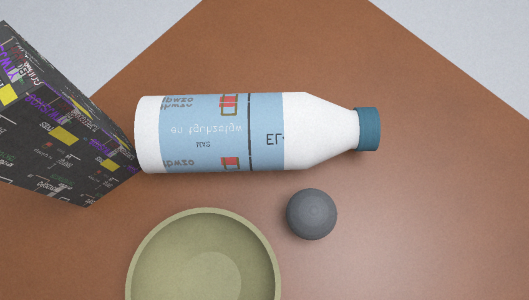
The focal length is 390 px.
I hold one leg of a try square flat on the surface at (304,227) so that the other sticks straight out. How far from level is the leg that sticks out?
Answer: 47 deg
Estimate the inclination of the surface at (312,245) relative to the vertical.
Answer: 90 deg
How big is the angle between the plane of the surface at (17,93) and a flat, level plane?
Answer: 1 deg
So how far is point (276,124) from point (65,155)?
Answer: 12 cm
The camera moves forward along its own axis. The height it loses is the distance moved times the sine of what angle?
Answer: 73 deg
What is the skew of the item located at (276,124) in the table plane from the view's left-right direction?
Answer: 1 deg
